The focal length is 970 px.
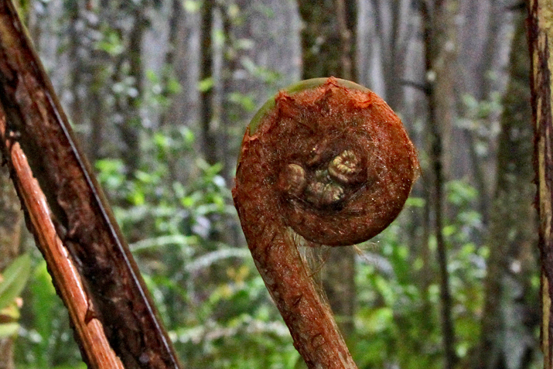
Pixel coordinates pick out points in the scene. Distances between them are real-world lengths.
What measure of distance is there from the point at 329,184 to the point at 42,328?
15.5 feet

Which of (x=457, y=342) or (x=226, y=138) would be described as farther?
(x=226, y=138)

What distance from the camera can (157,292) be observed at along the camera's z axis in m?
5.75

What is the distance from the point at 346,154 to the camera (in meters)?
0.59

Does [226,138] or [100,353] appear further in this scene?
[226,138]

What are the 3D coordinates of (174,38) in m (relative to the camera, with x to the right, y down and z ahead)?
(-1.03, -1.48, 9.78)

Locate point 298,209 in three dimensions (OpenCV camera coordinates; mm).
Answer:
(13, 15, 583)

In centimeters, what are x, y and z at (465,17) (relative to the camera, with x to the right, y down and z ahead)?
(299, -263, 1525)

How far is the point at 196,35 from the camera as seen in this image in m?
17.8

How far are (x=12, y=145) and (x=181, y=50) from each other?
13.6 meters

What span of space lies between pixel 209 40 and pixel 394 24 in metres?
2.06

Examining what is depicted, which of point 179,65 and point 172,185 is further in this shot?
point 179,65

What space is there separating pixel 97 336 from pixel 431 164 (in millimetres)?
3731

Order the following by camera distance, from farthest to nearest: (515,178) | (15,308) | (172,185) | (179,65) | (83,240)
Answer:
1. (179,65)
2. (172,185)
3. (515,178)
4. (15,308)
5. (83,240)

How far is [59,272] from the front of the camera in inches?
23.9

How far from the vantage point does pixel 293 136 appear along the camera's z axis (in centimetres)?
58

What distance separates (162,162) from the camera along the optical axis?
8190 mm

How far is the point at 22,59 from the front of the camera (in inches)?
22.3

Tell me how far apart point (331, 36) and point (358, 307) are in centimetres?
304

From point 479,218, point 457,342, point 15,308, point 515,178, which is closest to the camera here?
point 15,308

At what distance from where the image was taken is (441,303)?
4206mm

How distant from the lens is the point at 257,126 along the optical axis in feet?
1.89

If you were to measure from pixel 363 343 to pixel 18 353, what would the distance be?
184cm
